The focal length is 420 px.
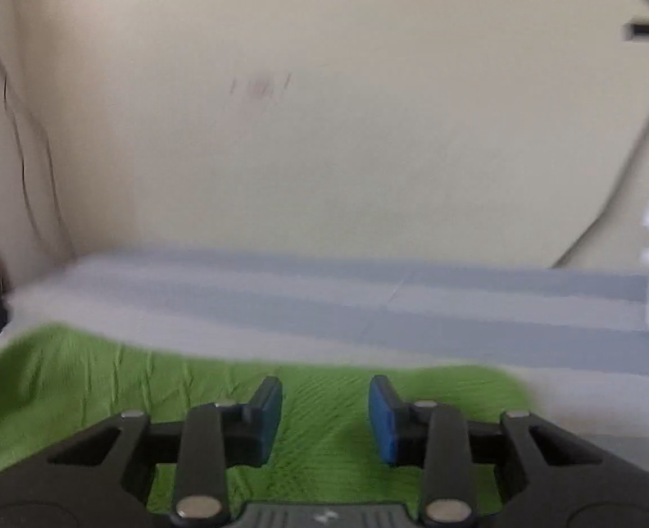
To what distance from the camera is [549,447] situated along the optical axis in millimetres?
73

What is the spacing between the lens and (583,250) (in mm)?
390

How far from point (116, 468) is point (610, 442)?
0.258 m

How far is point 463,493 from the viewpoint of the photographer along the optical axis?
5.9 centimetres

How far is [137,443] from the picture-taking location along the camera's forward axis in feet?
0.245

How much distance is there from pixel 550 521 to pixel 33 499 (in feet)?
0.268

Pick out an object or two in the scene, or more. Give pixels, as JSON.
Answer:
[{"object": "bed", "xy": [447, 313]}]

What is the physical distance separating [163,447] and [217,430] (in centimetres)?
1.5

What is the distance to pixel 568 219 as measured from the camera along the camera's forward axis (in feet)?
1.261

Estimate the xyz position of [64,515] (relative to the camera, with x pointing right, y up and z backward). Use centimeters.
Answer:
(-4.1, -3.7, -4.8)

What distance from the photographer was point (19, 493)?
4.9 centimetres

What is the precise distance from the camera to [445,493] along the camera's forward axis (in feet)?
0.193

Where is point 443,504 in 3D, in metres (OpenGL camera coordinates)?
(0.018, -0.036, -0.056)

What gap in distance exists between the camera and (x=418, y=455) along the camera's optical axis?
0.089 metres
